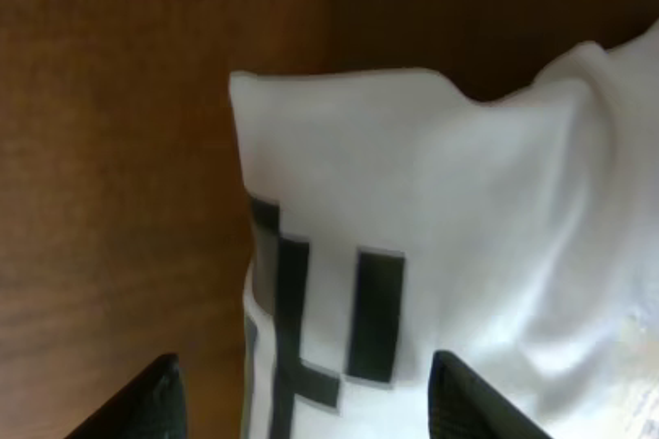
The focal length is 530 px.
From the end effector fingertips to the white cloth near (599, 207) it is 3.4 in.
